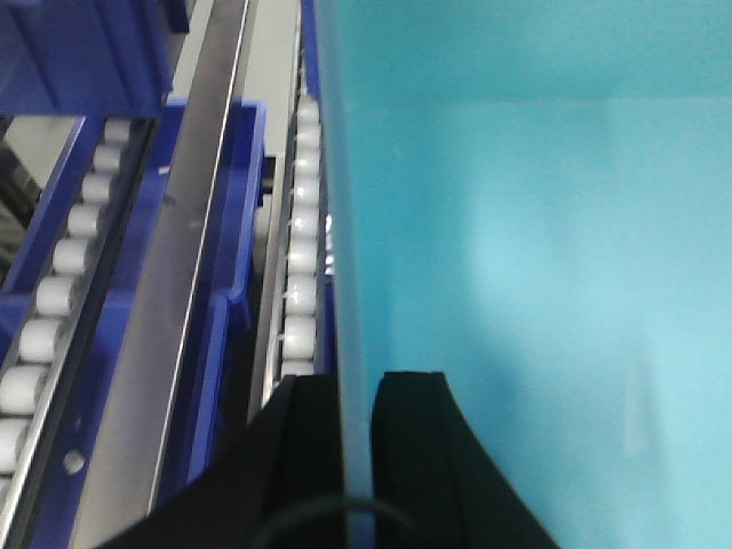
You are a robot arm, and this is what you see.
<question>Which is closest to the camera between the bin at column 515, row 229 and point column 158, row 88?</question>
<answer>The bin at column 515, row 229.</answer>
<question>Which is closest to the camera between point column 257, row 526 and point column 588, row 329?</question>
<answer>Point column 257, row 526.</answer>
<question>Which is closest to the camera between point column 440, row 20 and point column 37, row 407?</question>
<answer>Point column 440, row 20.</answer>
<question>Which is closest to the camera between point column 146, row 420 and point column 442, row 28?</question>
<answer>Point column 442, row 28.</answer>
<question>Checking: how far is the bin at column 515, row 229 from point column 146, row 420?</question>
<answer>238 millimeters.</answer>
